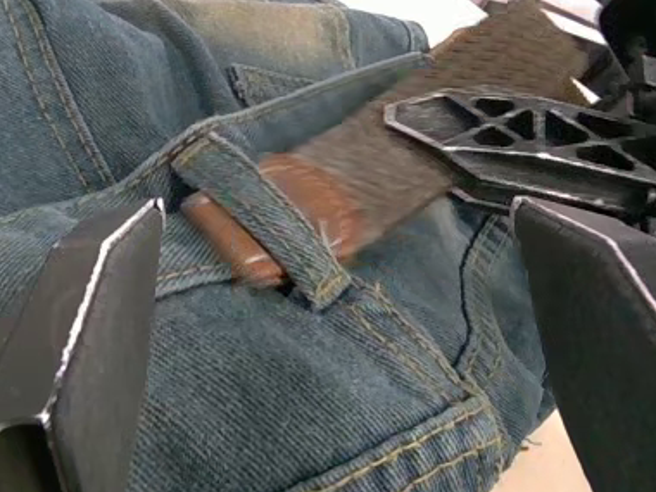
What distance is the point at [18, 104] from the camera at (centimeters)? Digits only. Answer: 17.8
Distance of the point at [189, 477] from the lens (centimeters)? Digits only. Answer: 11.7
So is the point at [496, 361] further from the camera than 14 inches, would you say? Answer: nope
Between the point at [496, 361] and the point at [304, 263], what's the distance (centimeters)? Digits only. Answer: 6.3
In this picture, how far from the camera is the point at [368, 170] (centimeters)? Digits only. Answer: 17.1
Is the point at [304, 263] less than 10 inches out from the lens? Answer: yep
